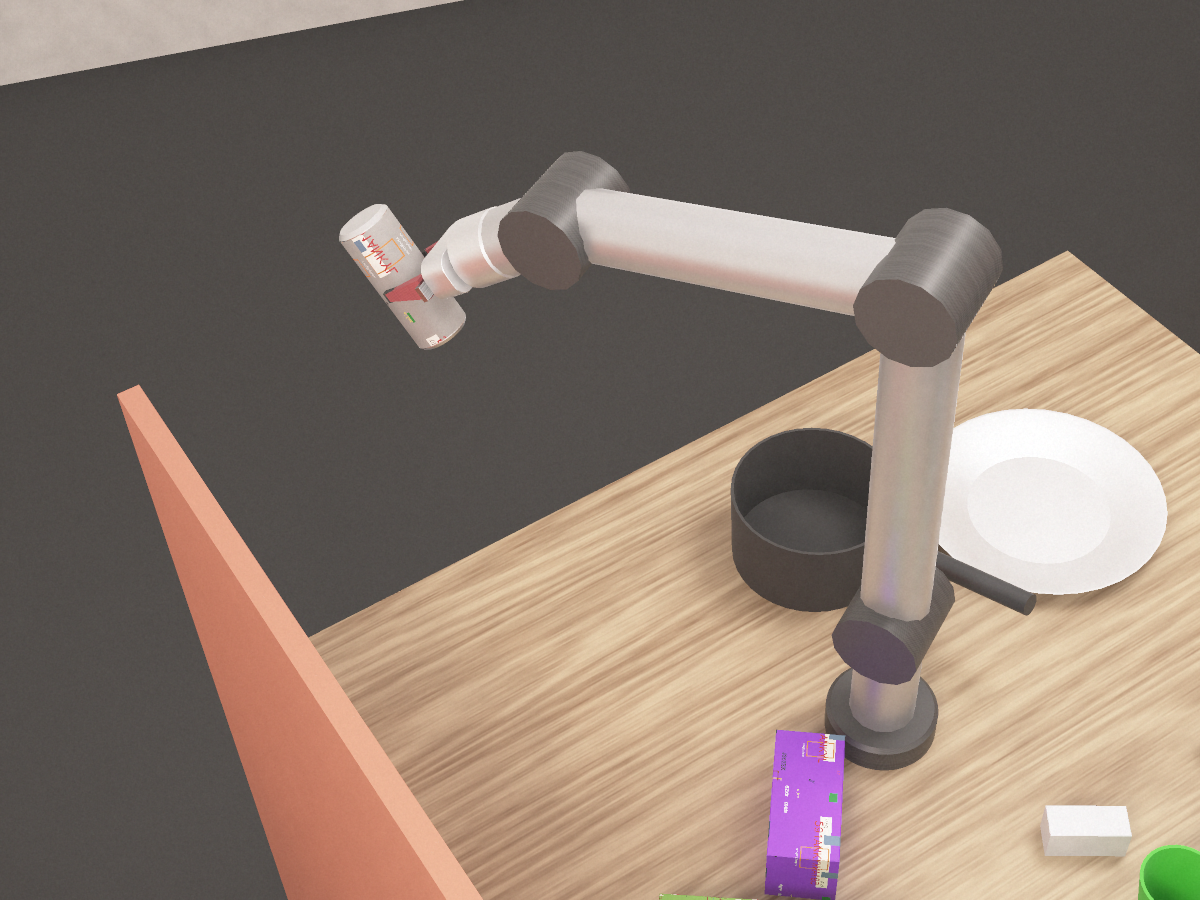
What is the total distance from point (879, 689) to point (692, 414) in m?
1.292

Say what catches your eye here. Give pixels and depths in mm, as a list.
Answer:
- pot (820, 514): 1920 mm
- block (1085, 830): 1618 mm

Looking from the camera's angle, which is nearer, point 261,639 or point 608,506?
point 261,639

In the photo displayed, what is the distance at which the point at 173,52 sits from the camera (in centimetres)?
363.4

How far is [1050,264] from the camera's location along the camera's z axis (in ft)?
7.137

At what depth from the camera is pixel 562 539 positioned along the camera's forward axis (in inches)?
75.44

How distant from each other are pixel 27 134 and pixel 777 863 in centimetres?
246.6

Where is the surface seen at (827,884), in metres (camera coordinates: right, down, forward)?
(0.201, 0.384, 1.600)

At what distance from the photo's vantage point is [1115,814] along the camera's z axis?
64.08 inches

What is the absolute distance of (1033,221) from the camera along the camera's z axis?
3.190 meters

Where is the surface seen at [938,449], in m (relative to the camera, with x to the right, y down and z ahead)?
(0.265, 0.000, 1.418)

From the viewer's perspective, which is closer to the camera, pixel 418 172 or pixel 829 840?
pixel 829 840

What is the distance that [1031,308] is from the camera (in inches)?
83.67

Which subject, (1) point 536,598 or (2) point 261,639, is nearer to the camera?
(2) point 261,639

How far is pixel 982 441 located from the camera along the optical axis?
1969mm

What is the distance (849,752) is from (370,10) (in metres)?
2.407

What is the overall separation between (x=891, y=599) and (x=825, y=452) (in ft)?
1.219

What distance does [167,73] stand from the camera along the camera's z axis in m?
3.591
